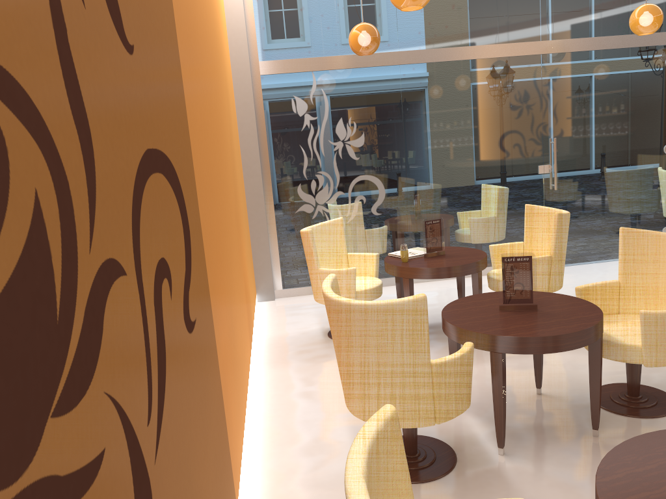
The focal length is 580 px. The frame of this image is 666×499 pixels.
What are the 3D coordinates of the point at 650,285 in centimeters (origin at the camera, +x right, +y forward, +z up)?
(201, 365, -23)

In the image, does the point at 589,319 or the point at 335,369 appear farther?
the point at 335,369

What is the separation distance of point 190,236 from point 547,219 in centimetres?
387

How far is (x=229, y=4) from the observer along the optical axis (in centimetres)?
601

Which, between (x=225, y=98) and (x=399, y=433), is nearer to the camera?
(x=399, y=433)

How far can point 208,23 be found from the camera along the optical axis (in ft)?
12.5

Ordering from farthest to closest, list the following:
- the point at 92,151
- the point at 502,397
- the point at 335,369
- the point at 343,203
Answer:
the point at 343,203 → the point at 335,369 → the point at 502,397 → the point at 92,151

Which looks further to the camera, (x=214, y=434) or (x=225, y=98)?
(x=225, y=98)

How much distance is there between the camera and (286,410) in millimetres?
3808

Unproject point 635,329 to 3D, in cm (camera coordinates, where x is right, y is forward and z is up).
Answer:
(180, 344, -48)

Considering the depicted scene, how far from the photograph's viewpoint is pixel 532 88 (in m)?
6.60

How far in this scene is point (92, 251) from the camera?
0.97 m

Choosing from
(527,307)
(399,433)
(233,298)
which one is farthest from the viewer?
(233,298)

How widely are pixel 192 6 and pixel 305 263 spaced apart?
158 inches

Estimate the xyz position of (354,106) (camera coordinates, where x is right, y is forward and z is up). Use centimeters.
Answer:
(23, 641, 159)

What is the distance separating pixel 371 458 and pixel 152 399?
0.53 metres

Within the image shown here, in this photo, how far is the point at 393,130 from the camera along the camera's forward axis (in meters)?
6.50

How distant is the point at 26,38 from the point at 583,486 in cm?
291

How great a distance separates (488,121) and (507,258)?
3.76 m

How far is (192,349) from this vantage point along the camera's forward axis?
6.16 ft

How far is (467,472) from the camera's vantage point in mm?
2942

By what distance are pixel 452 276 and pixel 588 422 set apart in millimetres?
1545

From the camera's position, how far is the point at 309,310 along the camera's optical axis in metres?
6.07
